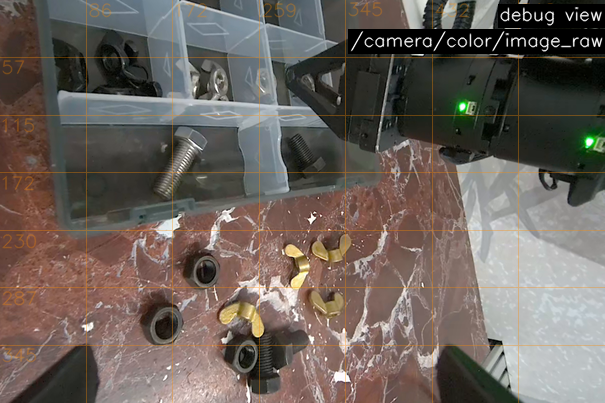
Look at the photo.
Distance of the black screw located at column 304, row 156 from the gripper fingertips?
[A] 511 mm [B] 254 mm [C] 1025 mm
B
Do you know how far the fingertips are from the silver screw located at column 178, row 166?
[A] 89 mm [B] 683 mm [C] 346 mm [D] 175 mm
D
